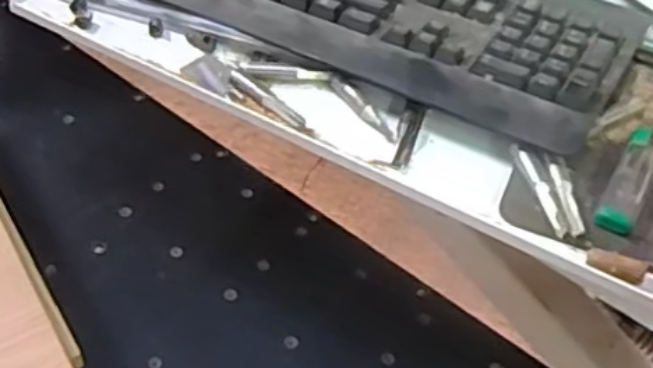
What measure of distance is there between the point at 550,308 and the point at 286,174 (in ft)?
3.422

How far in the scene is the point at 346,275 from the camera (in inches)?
29.21

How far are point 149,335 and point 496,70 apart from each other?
0.356m

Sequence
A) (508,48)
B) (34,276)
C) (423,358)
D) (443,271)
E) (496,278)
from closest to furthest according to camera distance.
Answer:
(34,276), (508,48), (423,358), (496,278), (443,271)

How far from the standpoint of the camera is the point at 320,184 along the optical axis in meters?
2.127

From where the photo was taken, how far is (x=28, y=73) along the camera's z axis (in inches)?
34.82

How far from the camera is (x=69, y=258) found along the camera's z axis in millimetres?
718

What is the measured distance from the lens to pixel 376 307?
0.723 meters

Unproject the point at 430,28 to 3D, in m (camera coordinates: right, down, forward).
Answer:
(0.071, -0.109, 0.588)

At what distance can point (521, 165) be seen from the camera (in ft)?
1.761

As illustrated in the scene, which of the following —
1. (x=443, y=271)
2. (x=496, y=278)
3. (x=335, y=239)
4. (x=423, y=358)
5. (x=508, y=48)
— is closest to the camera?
(x=508, y=48)

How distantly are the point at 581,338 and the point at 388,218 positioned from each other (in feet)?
3.202

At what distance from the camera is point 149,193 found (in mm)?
789

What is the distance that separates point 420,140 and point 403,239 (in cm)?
150.4

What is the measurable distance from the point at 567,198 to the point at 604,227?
27 millimetres

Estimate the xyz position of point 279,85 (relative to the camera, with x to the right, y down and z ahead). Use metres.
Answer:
(-0.035, -0.071, 0.583)

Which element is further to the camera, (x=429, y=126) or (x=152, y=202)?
(x=152, y=202)

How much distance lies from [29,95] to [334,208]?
1290mm

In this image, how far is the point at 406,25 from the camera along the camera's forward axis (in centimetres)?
59.0

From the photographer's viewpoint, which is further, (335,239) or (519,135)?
(335,239)

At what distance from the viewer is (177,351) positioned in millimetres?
673

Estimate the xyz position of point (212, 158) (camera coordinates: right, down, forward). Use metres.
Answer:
(-0.120, -0.027, 0.826)

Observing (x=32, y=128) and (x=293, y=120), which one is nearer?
(x=293, y=120)
